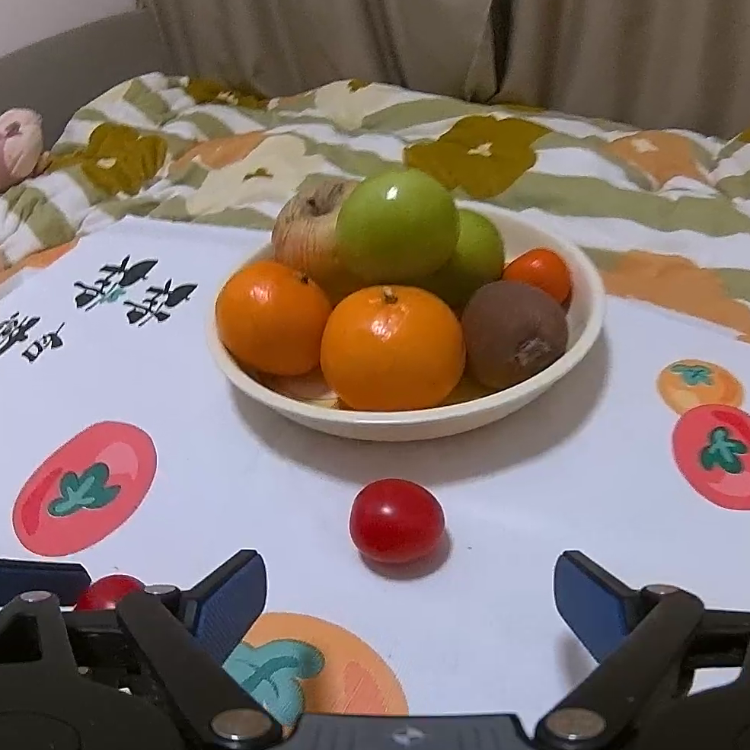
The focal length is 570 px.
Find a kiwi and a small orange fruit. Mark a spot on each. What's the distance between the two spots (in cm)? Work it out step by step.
Kiwi: at (517, 333), depth: about 23.0 cm
Small orange fruit: at (272, 312), depth: about 24.5 cm
Difference in the image plane: about 10.6 cm
Depth difference = 24.5 - 23.0 = 1.5 cm
Straight-line distance = sqrt(difference in the image plane^2 + depth difference^2) = sqrt(10.6^2 + 1.5^2) = 10.7 cm
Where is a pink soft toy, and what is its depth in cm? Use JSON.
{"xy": [5, 154], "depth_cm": 85.8}
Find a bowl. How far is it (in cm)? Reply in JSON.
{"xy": [403, 426], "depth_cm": 21.2}
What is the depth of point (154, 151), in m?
1.067
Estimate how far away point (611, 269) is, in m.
0.657
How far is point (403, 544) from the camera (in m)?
0.195
